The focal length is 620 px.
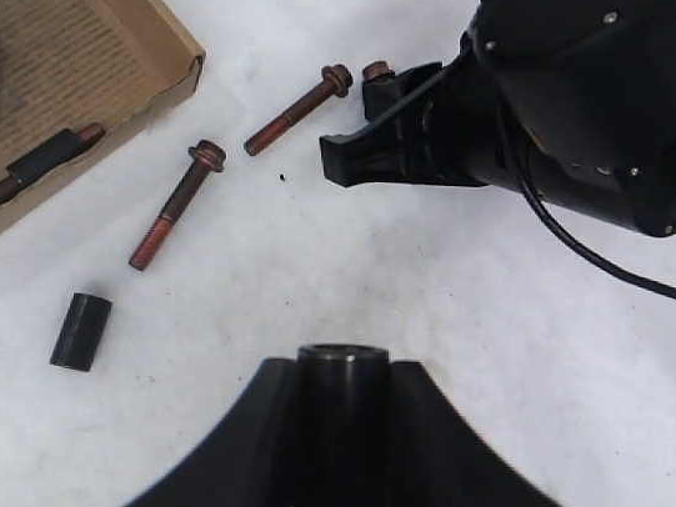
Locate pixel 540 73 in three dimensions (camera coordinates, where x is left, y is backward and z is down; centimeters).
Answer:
(-6.0, -18.2, -5.3)

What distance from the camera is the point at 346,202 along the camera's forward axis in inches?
13.69

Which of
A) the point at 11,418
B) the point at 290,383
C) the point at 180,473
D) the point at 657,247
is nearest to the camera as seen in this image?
the point at 180,473

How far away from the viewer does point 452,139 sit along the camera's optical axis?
27.9cm

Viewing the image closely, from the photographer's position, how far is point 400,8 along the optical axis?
38.3cm

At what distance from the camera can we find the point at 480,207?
1.219ft

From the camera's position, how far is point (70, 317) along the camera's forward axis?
0.931 feet

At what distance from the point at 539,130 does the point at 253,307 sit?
0.579 feet

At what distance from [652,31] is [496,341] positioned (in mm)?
226

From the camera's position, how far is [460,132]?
0.274 metres

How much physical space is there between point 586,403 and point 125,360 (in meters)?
0.259

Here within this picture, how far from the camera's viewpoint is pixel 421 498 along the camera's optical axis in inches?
3.28

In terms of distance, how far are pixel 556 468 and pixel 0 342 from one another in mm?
296

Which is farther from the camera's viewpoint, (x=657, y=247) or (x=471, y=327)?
(x=657, y=247)

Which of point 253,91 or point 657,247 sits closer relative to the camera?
point 253,91

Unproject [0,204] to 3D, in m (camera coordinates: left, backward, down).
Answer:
(0.154, -0.283, -0.023)

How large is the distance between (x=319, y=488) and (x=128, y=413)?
0.215 metres

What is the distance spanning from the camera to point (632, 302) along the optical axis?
1.274ft

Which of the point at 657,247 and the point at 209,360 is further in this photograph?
the point at 657,247

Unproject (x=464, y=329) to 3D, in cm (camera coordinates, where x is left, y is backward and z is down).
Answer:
(-7.2, -35.3, 4.3)

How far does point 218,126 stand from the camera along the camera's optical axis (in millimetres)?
335

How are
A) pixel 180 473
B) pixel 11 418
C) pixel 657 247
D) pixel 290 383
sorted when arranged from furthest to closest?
1. pixel 657 247
2. pixel 11 418
3. pixel 290 383
4. pixel 180 473

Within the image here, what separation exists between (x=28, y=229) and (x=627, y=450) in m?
0.350
